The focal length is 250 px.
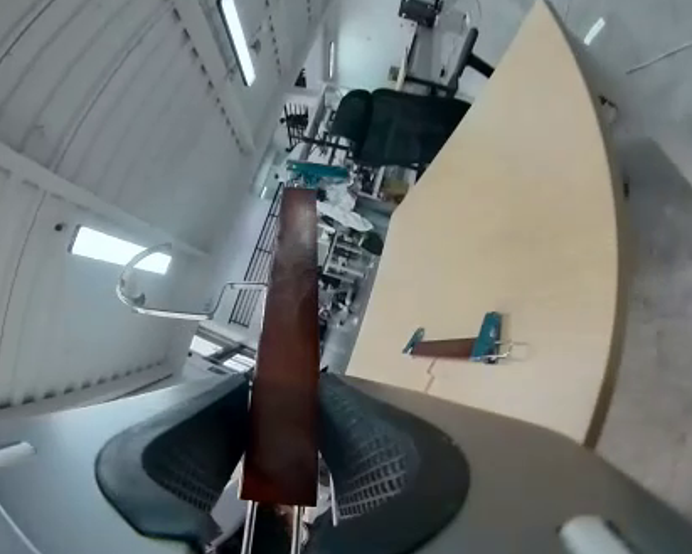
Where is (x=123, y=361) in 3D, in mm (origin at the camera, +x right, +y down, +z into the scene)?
(-2576, 1104, 2253)

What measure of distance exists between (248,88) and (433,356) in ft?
13.472

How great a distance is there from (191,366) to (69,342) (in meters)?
2.470

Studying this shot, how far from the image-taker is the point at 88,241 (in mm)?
1103

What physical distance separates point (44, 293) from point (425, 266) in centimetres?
241.8

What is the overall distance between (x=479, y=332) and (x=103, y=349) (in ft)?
10.293

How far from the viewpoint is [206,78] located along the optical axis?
2062mm

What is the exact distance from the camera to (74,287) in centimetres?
135.0

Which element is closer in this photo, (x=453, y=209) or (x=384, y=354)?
(x=453, y=209)

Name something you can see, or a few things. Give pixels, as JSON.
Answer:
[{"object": "brown wooden clothes hanger", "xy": [285, 334]}]

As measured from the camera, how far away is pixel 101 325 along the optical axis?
1783 mm

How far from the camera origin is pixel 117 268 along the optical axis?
1.807 meters

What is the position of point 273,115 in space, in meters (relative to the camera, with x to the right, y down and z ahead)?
(-1.127, -2.776, 3.720)

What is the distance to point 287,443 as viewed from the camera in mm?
94

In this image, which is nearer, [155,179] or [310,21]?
[155,179]

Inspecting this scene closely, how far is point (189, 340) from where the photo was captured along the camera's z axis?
335.8cm

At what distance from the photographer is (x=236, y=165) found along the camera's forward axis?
362.2 centimetres
